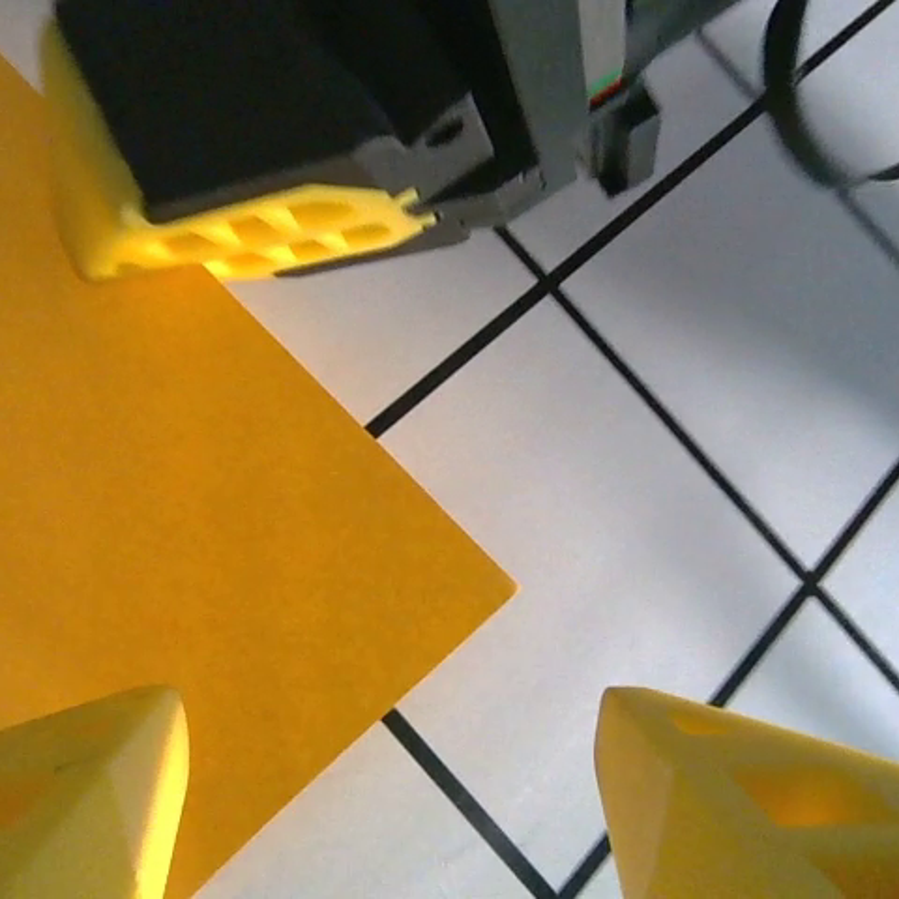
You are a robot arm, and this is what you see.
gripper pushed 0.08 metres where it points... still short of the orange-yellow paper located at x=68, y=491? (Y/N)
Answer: N
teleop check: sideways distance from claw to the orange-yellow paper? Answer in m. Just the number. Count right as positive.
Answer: -0.059
